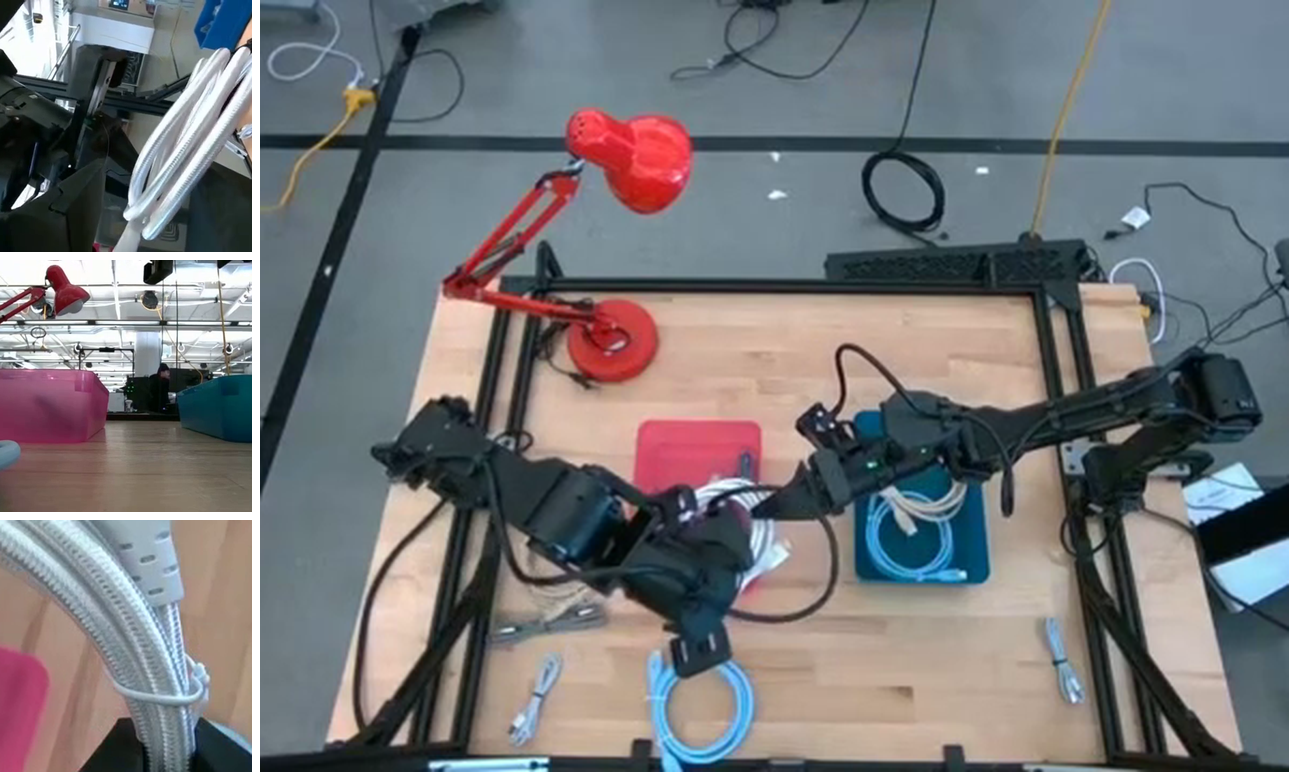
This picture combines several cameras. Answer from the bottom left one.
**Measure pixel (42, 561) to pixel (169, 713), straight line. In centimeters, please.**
3.6 cm.

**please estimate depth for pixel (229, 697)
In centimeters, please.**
39.7 cm.

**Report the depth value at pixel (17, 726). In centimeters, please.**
36.0 cm.

